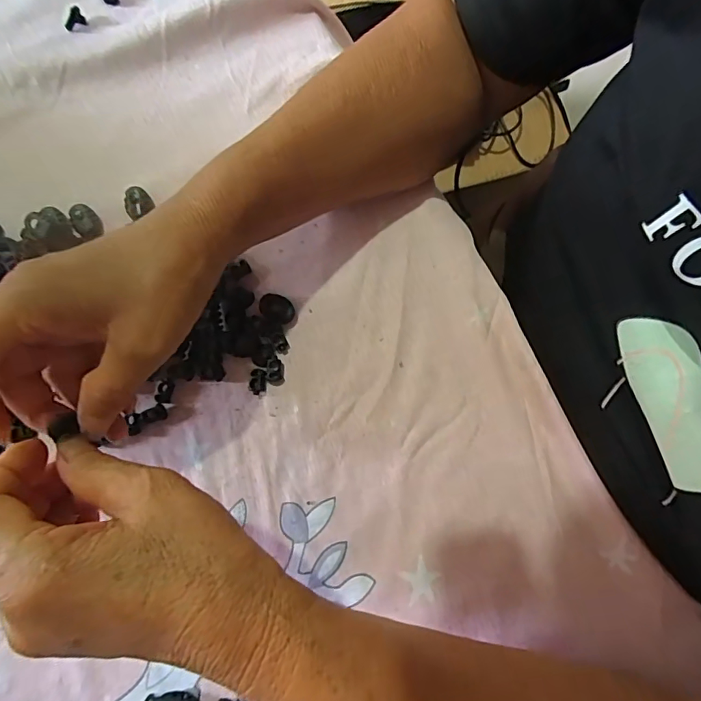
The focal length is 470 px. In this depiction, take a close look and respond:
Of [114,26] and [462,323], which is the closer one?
[462,323]

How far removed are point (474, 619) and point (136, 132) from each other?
386 mm

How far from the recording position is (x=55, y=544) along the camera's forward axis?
6.55 inches

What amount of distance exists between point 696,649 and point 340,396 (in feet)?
0.780

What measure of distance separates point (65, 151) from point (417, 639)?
1.228 ft

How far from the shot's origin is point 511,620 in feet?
0.858

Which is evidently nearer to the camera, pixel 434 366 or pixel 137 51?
pixel 434 366

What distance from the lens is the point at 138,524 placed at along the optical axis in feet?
0.582

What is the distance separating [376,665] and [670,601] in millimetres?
185

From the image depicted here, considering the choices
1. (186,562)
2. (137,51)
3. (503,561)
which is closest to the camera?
(186,562)

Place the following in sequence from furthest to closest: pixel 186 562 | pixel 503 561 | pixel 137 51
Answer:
pixel 137 51, pixel 503 561, pixel 186 562

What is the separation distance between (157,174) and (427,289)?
0.204 m

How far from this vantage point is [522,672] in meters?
0.209

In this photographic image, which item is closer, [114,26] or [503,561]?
[503,561]

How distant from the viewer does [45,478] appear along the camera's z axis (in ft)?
0.713

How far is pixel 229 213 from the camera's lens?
23.0 cm

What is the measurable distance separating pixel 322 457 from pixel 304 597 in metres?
0.102

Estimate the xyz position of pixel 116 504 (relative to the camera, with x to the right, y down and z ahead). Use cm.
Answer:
(-9.5, 6.3, 19.0)

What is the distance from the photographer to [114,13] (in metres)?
0.352

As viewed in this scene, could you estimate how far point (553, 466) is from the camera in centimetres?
27.4

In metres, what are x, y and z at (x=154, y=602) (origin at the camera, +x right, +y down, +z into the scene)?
(-0.070, 0.090, 0.166)

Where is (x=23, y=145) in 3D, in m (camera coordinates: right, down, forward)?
(-0.232, -0.145, 0.331)

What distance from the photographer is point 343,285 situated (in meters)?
0.304
